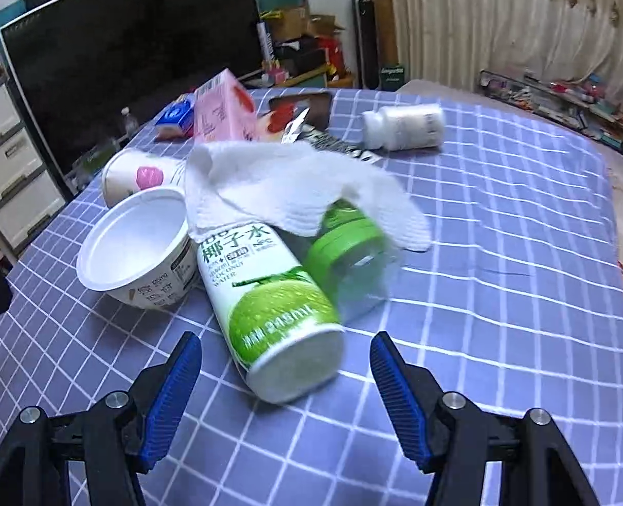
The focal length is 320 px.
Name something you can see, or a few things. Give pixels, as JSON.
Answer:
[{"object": "green coconut water can", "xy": [272, 312]}, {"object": "clear green-capped bottle", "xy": [350, 257]}]

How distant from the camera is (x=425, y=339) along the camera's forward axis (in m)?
0.168

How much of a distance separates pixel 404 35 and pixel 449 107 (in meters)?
2.555

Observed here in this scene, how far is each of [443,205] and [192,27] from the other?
1742 millimetres

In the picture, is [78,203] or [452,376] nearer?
[452,376]

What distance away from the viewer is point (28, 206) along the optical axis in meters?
0.868

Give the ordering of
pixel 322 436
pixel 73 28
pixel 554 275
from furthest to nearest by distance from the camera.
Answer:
1. pixel 73 28
2. pixel 554 275
3. pixel 322 436

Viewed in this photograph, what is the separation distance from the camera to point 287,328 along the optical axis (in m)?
0.122

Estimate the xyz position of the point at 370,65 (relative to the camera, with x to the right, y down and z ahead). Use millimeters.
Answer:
(468, -1414, 2064)

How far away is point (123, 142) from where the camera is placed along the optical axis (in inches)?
49.97

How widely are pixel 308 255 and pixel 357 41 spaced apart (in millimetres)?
2380

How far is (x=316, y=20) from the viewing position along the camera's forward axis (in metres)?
1.743

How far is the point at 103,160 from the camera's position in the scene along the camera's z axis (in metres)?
1.124

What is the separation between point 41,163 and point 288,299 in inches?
51.67

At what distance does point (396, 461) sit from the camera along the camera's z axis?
0.124m

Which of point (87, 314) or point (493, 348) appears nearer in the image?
point (493, 348)

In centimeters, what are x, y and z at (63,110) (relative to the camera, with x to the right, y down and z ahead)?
(-108.8, -65.1, 97.9)

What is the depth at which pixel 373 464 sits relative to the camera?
12.5cm
